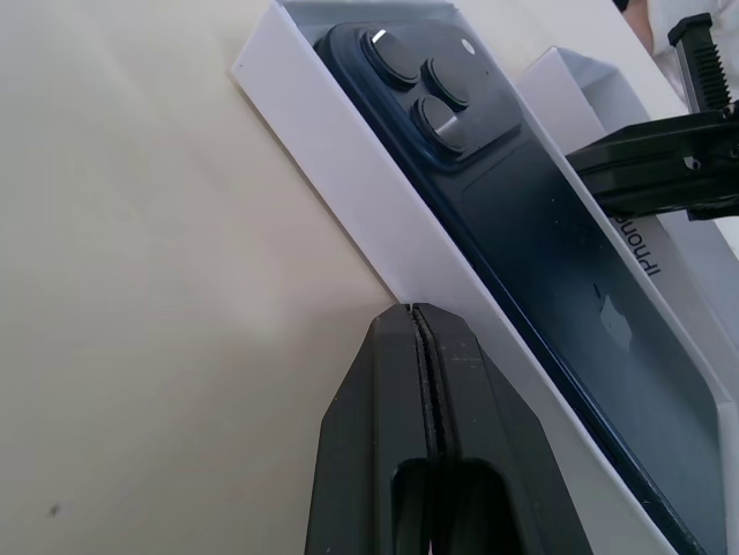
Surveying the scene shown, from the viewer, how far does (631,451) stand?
0.300ft

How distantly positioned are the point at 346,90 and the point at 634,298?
103mm

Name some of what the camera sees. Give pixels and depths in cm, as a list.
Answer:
- white box [345,192]: 10.1 cm

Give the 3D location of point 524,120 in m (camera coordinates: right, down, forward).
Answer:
(0.046, -0.048, 0.136)

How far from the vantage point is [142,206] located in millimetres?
84

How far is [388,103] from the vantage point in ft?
0.31

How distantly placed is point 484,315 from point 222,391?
52 millimetres

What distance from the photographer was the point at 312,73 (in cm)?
9.4

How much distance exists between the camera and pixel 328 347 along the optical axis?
9.5cm

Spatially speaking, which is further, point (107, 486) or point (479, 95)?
point (479, 95)

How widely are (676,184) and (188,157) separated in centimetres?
15.4

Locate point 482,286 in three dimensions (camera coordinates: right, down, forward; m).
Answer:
(0.022, 0.001, 0.092)

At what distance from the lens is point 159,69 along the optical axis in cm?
10.0

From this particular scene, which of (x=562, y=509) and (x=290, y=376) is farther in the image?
(x=290, y=376)

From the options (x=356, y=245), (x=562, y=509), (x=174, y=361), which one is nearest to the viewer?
(x=562, y=509)

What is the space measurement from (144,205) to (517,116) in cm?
10.5

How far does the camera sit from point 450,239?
0.09m

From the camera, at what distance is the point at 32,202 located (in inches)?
2.92
